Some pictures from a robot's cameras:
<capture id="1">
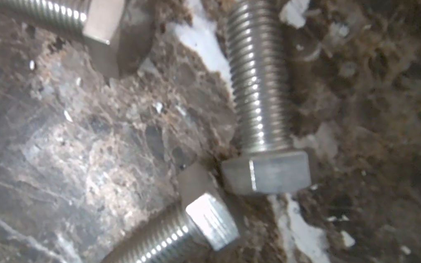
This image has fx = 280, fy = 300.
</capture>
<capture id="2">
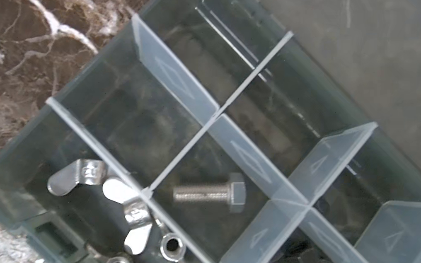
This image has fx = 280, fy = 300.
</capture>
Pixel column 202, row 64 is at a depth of 0.226 metres.
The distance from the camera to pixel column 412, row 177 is 0.194 metres.
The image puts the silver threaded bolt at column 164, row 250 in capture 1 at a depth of 0.078 metres.
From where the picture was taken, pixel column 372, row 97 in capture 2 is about 0.253 metres away.
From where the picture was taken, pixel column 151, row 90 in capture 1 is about 0.094 metres away.
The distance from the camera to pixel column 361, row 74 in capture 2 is 0.254 metres.
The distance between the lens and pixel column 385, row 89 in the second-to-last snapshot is 0.096 metres.
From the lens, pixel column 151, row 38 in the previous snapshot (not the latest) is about 0.092 metres away.
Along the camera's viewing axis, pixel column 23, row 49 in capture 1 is 0.092 metres out.
